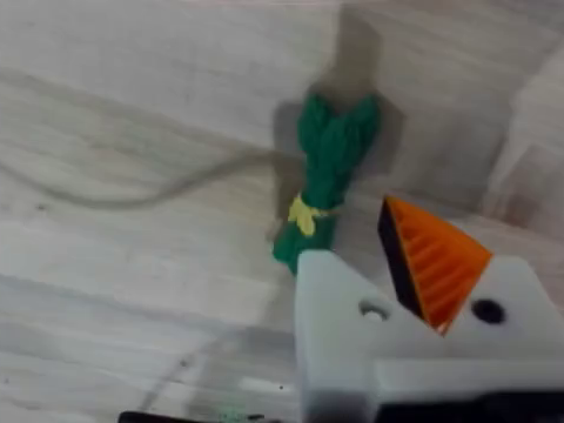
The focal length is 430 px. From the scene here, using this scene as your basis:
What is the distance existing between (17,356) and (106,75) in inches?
8.19

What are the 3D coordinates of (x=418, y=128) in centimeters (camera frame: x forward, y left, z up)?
(19.6, -6.2, 3.8)

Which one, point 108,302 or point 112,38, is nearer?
point 112,38

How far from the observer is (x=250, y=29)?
0.563 feet

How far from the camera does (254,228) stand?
226 mm

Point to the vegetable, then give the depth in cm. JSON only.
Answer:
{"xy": [326, 176], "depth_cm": 20.8}

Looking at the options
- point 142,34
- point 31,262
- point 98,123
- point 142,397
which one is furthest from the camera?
point 142,397

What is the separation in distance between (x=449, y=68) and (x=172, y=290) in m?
0.185

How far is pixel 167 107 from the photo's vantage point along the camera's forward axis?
0.188 meters

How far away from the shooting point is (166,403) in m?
0.310

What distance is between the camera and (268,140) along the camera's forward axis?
0.652 ft

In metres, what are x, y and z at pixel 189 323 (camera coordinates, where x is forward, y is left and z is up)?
(0.265, 0.057, -0.070)

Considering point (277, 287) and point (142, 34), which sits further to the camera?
point (277, 287)

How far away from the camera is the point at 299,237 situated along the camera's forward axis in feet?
0.723

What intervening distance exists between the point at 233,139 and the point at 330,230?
0.068 meters

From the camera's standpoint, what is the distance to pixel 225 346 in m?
0.277

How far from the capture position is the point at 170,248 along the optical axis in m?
0.233

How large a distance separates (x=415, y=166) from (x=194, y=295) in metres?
0.144
